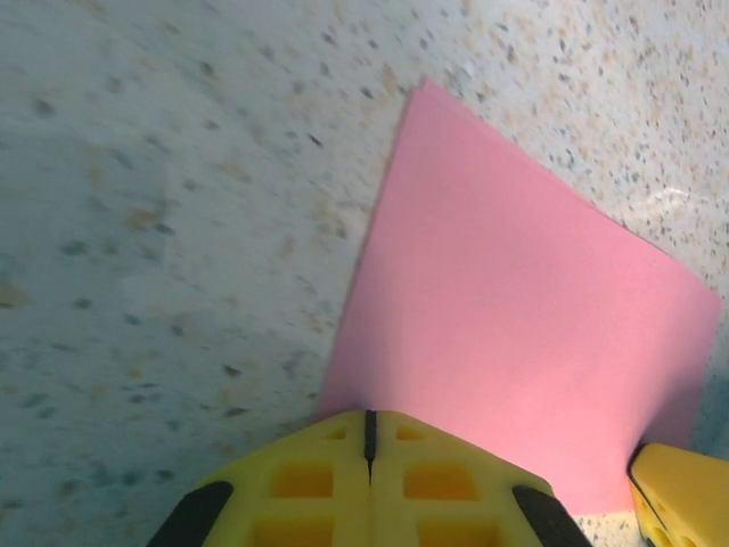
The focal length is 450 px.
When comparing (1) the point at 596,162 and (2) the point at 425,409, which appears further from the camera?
(1) the point at 596,162

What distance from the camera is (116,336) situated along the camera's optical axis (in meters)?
0.067

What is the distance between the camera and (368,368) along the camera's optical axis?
0.094 meters

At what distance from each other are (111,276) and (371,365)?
5.2 cm

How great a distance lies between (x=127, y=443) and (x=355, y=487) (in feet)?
0.122

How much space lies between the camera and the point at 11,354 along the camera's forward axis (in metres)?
0.060

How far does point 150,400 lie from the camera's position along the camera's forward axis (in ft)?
0.233

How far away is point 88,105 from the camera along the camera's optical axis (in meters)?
0.062

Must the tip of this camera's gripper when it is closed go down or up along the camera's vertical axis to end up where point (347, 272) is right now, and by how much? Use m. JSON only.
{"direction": "up", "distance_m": 0.034}

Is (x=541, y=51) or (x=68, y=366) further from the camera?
(x=541, y=51)

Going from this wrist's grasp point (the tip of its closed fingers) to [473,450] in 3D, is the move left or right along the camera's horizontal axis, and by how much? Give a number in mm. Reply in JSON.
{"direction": "right", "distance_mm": 17}

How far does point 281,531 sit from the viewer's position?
60 millimetres

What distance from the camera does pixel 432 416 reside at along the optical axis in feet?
0.347

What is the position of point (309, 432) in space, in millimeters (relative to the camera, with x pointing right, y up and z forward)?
(-10, -29, 80)

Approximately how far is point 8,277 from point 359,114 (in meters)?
0.062

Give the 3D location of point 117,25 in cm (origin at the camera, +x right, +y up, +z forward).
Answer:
(-3.5, 3.5, 6.3)

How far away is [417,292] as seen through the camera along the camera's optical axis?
9.9 cm

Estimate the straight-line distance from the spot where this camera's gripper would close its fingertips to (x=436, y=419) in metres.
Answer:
0.021

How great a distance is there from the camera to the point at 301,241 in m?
0.082

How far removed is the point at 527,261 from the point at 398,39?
0.213 feet

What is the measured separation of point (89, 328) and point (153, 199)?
0.070ft

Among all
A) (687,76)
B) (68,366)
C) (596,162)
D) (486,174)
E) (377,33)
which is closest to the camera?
(68,366)

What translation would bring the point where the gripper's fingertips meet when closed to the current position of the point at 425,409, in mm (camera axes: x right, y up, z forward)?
(13, 2, 11)

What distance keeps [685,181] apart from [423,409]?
0.455ft

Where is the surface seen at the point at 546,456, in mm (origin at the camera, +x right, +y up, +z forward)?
(56, -56, 135)

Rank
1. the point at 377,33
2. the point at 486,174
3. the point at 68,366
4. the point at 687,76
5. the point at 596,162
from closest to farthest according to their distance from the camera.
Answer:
the point at 68,366
the point at 377,33
the point at 486,174
the point at 596,162
the point at 687,76

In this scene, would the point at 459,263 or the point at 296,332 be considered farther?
the point at 459,263
